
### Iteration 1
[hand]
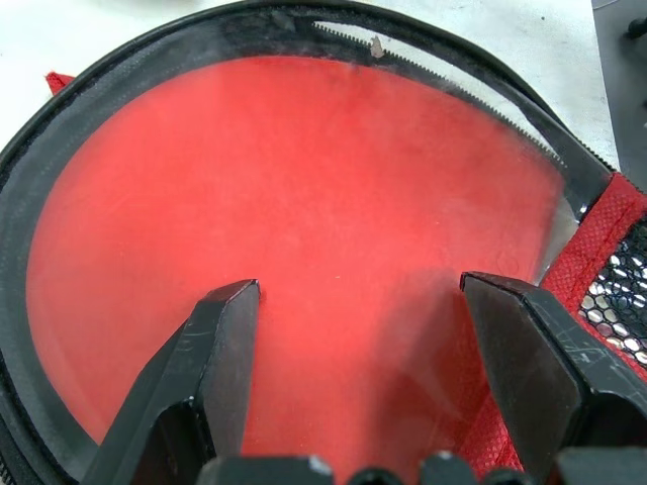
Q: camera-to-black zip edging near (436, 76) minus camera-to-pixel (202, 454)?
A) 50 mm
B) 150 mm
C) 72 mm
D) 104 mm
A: C
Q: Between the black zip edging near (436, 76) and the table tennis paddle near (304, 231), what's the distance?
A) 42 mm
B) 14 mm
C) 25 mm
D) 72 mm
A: D
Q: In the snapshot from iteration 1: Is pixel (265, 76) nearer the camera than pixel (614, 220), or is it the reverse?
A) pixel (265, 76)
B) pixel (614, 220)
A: B

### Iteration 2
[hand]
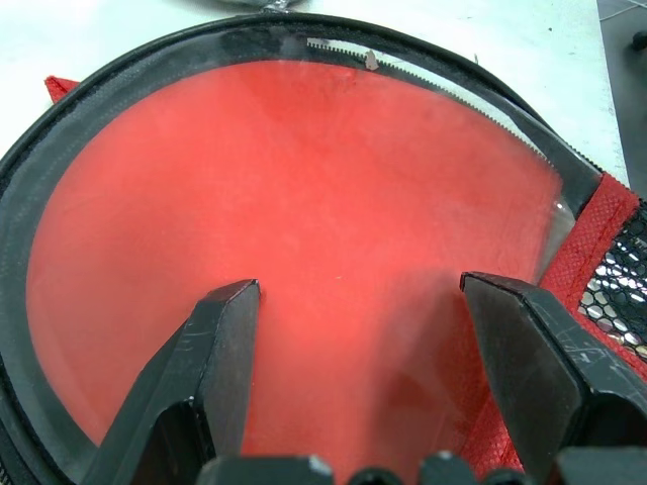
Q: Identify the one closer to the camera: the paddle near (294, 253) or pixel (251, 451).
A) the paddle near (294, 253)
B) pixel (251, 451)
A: B
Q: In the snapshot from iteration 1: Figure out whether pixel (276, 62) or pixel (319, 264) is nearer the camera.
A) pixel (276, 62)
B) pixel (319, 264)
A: B
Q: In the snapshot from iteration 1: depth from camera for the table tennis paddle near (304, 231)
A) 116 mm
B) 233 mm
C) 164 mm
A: A
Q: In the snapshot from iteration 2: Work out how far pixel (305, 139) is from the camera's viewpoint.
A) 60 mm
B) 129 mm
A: B
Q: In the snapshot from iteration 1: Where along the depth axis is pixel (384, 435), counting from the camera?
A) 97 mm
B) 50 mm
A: A
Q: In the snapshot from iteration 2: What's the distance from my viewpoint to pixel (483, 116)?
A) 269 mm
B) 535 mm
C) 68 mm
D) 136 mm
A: D
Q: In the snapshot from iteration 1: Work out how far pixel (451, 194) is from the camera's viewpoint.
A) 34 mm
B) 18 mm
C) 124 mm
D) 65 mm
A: C
